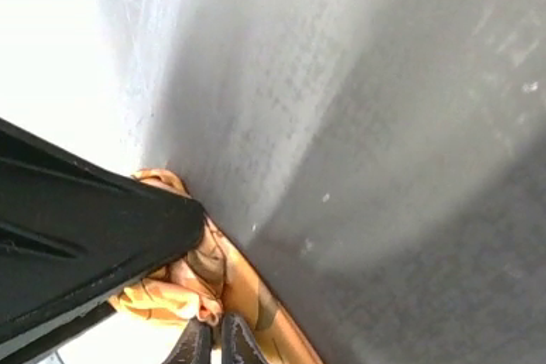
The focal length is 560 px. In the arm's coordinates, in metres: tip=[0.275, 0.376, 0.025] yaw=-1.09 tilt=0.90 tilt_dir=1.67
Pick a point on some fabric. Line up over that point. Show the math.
Fabric: at (212, 282)
Where the gripper would land: (245, 309)
Error right in the image ≈ -0.007 m
Error up in the image ≈ 0.008 m
Image right, in the arm's axes = (cos(yaw), sin(yaw)) = (cos(-1.09), sin(-1.09)) = (0.462, -0.887)
Image up, in the arm's axes = (-sin(yaw), cos(yaw)) = (0.887, 0.462)
Move = error right × image right + error up × image up = -0.007 × (0.462, -0.887) + 0.008 × (0.887, 0.462) = (0.004, 0.010) m
Target = tip + move = (0.275, 0.376) + (0.004, 0.010) = (0.279, 0.386) m
Length of the move = √(0.004² + 0.010²) = 0.011 m
Lined up before moving (within 0.02 m)? 0.011 < 0.02, so yes
